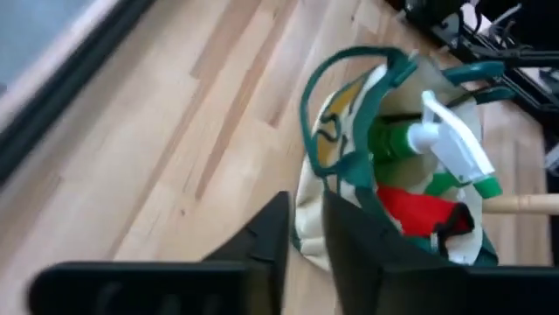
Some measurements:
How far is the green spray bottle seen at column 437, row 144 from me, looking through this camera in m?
0.227 m

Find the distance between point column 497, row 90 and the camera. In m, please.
0.265 m

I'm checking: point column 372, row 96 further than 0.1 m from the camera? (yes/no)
Yes

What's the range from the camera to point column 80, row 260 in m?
0.226 m

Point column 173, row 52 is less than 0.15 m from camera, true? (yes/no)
No

